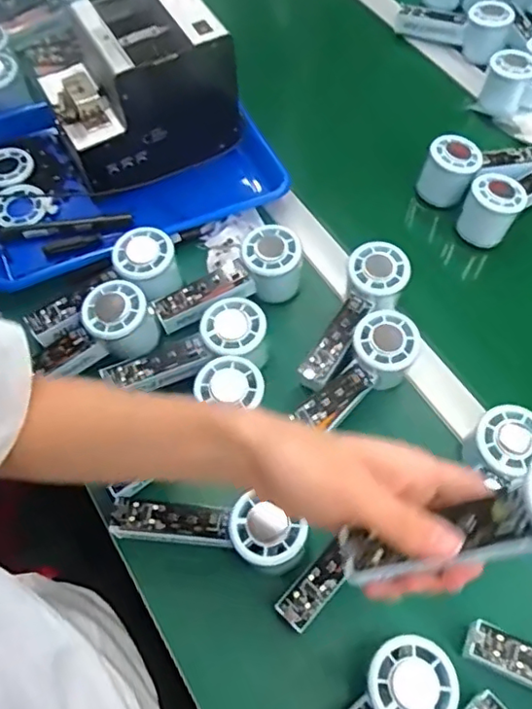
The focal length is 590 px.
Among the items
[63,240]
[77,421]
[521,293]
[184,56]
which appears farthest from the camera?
[521,293]

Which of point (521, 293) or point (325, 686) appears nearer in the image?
point (325, 686)

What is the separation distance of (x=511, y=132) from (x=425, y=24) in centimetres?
21.5

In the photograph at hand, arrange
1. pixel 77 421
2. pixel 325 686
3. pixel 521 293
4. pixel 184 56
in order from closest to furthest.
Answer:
1. pixel 77 421
2. pixel 325 686
3. pixel 184 56
4. pixel 521 293

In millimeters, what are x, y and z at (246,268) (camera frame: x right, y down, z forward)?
(-18, -81, 553)

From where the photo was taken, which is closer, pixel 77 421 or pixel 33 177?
pixel 77 421

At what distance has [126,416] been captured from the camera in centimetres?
36.9

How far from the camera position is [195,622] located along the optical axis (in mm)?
472

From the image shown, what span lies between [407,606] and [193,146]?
0.505 meters

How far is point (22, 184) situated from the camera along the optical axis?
0.656 meters

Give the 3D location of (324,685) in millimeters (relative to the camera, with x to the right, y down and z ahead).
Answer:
(44, 251, 451)

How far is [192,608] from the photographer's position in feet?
1.556

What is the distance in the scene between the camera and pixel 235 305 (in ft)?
1.711

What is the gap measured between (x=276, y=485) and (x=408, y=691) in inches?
7.74

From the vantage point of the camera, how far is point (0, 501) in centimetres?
75.2

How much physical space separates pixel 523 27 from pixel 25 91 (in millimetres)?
651

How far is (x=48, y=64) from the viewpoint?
718mm

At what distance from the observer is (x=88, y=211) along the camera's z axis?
2.101 ft

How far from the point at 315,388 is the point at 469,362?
56.4 cm

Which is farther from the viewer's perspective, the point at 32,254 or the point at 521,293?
the point at 521,293

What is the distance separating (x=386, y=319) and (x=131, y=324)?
22.5cm

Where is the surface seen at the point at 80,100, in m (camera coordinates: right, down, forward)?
(-0.185, -0.253, 0.586)

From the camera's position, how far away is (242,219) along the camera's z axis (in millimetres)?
653
